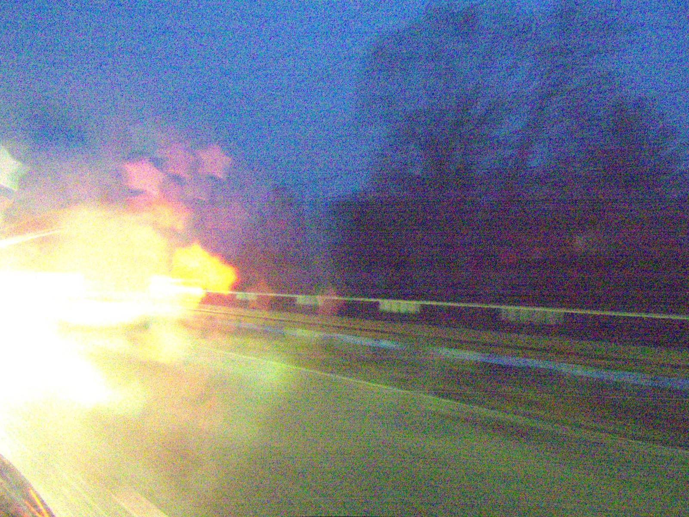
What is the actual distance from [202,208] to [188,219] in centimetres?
33

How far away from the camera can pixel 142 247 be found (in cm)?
562

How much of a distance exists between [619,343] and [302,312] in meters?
19.5

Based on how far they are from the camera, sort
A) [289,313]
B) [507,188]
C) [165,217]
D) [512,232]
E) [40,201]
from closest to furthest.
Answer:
[165,217], [40,201], [289,313], [512,232], [507,188]

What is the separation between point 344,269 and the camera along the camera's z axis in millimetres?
44587

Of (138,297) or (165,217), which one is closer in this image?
(138,297)

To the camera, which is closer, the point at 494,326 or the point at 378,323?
the point at 494,326

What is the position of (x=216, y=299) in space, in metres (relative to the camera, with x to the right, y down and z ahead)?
(-1.92, 0.60, 6.46)

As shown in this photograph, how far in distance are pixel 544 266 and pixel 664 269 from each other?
23.3 feet

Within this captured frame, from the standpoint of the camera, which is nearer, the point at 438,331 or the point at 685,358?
the point at 685,358

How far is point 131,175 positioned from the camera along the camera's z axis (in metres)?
5.53

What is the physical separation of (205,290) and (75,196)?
7.28 feet

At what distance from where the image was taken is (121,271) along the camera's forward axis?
17.5ft

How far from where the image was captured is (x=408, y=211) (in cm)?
3697

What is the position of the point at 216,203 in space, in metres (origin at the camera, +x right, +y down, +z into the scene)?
(-1.94, -0.81, 6.48)

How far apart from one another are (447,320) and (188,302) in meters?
22.5

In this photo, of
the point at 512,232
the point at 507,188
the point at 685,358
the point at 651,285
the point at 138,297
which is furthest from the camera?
the point at 507,188

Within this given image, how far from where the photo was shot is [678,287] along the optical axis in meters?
24.2

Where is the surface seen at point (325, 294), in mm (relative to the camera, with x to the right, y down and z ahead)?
(-429, 776, 9605)

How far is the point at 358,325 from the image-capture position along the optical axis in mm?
30101

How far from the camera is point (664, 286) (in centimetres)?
2067

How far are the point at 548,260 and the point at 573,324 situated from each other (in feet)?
15.1

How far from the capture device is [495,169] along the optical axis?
25.2m
